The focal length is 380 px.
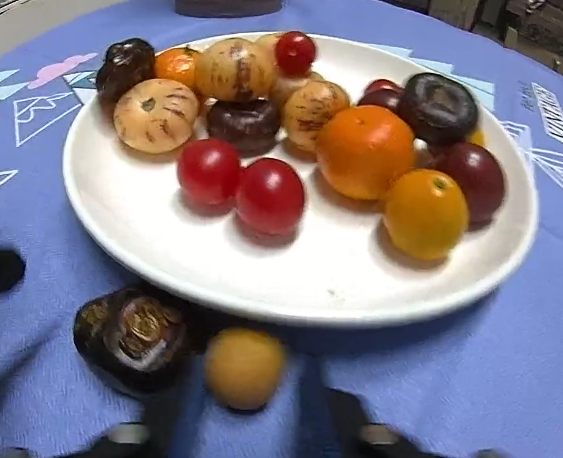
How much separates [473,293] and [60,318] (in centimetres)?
16.2

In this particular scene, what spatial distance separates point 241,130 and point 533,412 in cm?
19.6

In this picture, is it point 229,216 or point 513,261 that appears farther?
point 229,216

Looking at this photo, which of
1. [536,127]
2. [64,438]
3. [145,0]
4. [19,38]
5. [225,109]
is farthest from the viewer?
[19,38]

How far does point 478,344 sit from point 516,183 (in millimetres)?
93

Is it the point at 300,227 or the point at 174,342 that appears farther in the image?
the point at 300,227

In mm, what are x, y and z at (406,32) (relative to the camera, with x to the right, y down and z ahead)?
(172, -270, 444)

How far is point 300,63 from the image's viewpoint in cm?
20.4

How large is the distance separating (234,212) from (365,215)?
0.063 m

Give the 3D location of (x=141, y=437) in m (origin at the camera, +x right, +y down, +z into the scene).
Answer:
(-0.031, 0.047, 0.071)

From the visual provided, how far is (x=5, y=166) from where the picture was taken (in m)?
0.208

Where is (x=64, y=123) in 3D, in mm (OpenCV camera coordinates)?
(-162, -85, 245)

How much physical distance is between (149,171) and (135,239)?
0.060 m

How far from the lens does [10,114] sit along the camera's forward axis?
0.262m

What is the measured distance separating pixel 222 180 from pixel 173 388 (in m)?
0.093

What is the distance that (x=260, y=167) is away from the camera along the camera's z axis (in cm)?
15.3

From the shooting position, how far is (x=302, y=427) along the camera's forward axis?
11.6 centimetres

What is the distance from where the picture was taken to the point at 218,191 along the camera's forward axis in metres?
0.162

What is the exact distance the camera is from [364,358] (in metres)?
0.136

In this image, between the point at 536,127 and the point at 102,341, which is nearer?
the point at 102,341

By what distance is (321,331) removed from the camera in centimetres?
14.3

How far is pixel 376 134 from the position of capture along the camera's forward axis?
160 mm

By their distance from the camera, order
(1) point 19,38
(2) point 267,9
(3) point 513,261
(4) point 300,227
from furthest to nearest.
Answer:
(1) point 19,38 → (2) point 267,9 → (4) point 300,227 → (3) point 513,261
